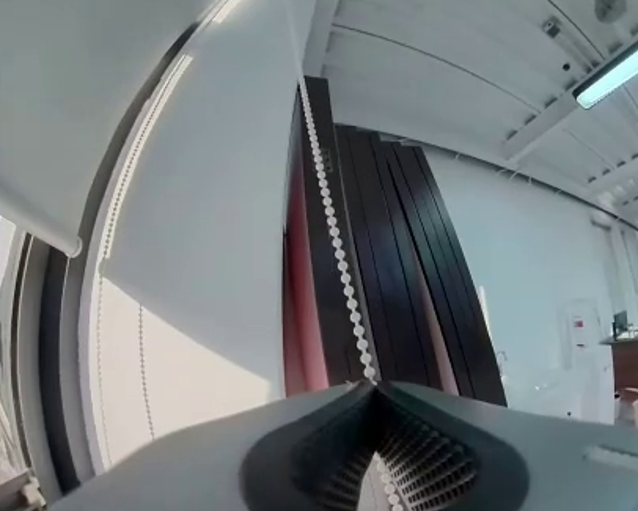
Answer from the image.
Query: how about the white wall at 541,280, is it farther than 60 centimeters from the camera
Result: yes
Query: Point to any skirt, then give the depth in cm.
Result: I can't see the skirt here.
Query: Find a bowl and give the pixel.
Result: I can't tell, because I don't see any bowl.
